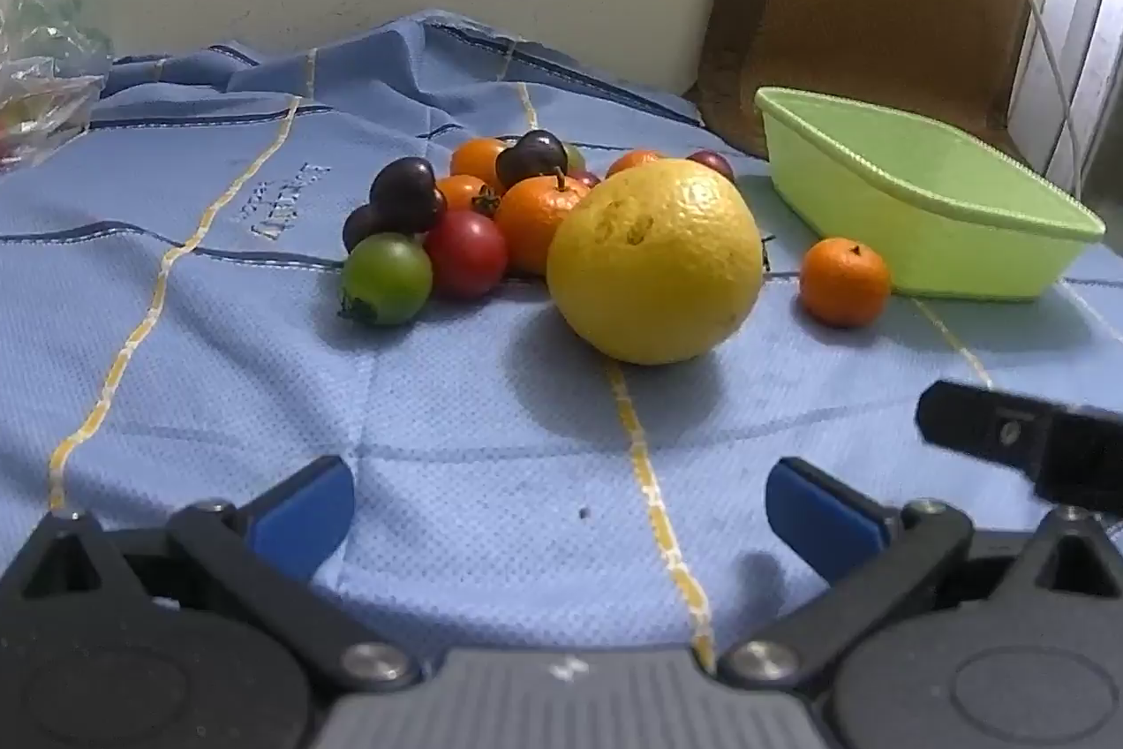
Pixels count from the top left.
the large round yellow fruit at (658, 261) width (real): 63 mm.
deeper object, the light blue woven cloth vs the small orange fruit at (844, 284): The small orange fruit.
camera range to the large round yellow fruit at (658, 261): 177 mm.
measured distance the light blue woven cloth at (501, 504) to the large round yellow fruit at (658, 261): 76 mm.
